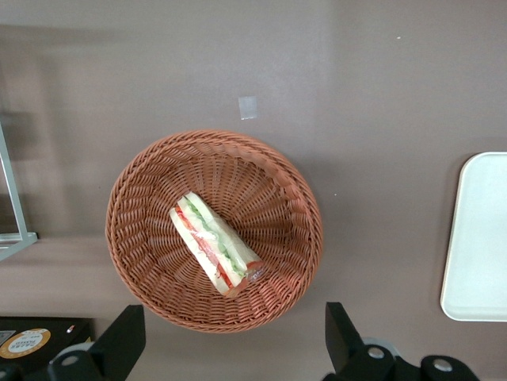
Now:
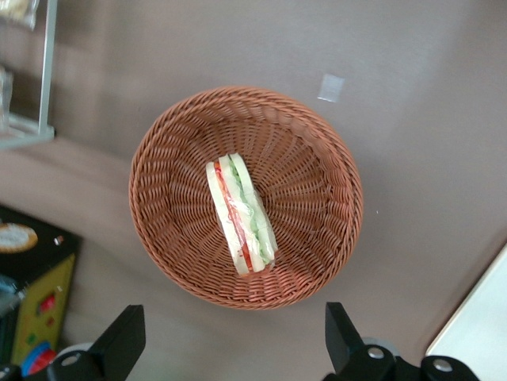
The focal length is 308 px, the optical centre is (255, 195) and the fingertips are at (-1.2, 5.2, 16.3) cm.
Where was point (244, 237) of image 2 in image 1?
[216, 260]
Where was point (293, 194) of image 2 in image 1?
[254, 207]
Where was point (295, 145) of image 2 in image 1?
[237, 166]
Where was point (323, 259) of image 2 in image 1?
[303, 254]
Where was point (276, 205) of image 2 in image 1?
[243, 223]
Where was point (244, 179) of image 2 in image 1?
[203, 211]
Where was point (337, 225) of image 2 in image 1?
[301, 220]
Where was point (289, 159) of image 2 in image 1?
[237, 179]
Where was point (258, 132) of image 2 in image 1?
[203, 167]
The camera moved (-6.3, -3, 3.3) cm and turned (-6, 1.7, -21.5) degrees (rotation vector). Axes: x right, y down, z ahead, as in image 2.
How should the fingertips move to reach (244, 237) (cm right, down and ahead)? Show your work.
In image 1: (216, 260)
Lens distortion: small
With the camera's turn undone = (216, 260) rotated by (6, -1.7, 21.5) degrees = (192, 208)
Parallax in x = 192 − 244 = -52 px
Pixels from centre = 192 − 255 = -63 px
Depth = (focal length × move right − pixels from centre × move ahead) / parallax = (308 × (-6.3) − (-63) × 3.3) / (-52) = (-1940.4 − (-207.9)) / (-52) = -1732.5 / (-52) = 33.3 cm
Right of the camera = (x − centre x) × depth / focal length = (244 − 255) × 33.3 / 308 = -1.2 cm
Down from the camera = (y − centre y) × depth / focal length = (237 − 195) × 33.3 / 308 = 4.5 cm
From the fingertips = (right, down, depth) − fingertips = (-1.2, 4.5, 33.3) − (-1.2, 5.2, 16.3) = (0.0, -0.7, 17.0) cm
If I closed now, would that point be between the fingertips? no
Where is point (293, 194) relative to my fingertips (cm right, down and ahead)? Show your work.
In image 1: (254, 207)
Lens distortion: small
With the camera's turn undone = (254, 207) rotated by (6, -1.7, 21.5) degrees = (247, 173)
Parallax in x = 247 − 293 = -46 px
Pixels from centre = 247 − 255 = -8 px
Depth = (focal length × move right − pixels from centre × move ahead) / parallax = (308 × (-6.3) − (-8) × 3.3) / (-46) = (-1940.4 − (-26.4)) / (-46) = -1914 / (-46) = 41.6 cm
Right of the camera = (x − centre x) × depth / focal length = (293 − 255) × 41.6 / 308 = 5.1 cm
Down from the camera = (y − centre y) × depth / focal length = (194 − 195) × 41.6 / 308 = -0.1 cm
From the fingertips = (right, down, depth) − fingertips = (5.1, -0.1, 41.6) − (-1.2, 5.2, 16.3) = (6.3, -5.3, 25.3) cm
If I closed now, would that point be between the fingertips? no
